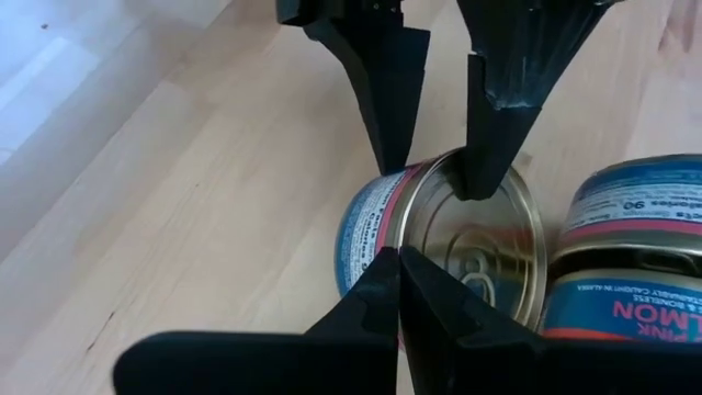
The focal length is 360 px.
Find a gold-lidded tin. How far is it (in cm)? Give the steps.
Position in the image: (478, 237)
Edges: (345, 214), (545, 250)
Apparent size = sqrt((545 - 345)^2 + (250 - 214)^2) = 203 px
True size: about 8.3 cm
Distance from the camera = focal length * true size / apparent size = 360 * 8.3 / 203 = 14.7 cm
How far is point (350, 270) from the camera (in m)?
0.14
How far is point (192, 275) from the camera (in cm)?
18.9
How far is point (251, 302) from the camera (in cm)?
18.5
